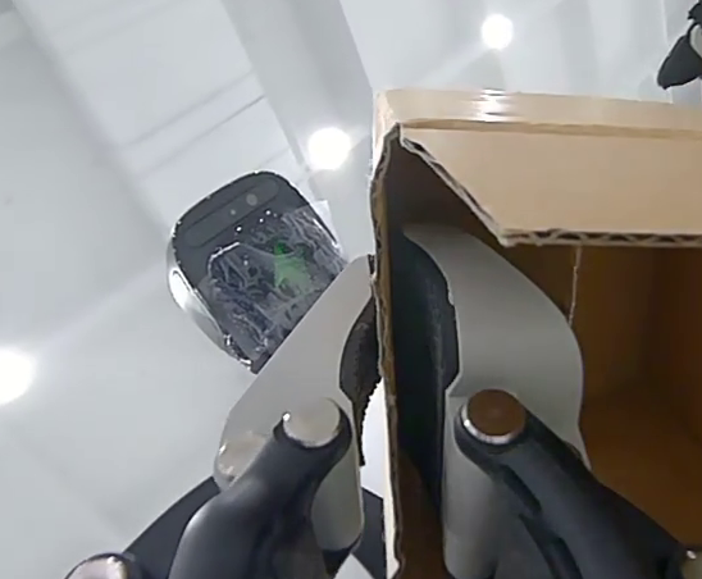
Is pixel (527, 24) set back farther from the camera than pixel (74, 279)? -> yes
What's the length of the vector from pixel (74, 279) to pixel (114, 377)? Tell me briefly. -> The actual distance between pixel (74, 279) and pixel (114, 377) is close to 2.2 ft.
Range to pixel (296, 46)? Tell me briefly. -> Pixel (296, 46) is at a depth of 13.9 ft.
